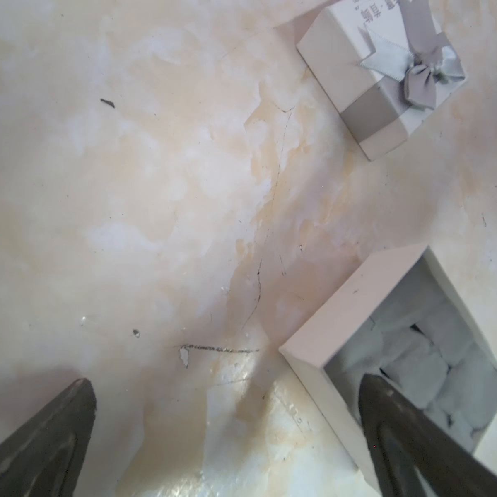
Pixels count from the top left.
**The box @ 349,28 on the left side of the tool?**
No

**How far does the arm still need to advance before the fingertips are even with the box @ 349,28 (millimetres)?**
106

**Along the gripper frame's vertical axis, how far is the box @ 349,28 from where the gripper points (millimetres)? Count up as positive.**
112

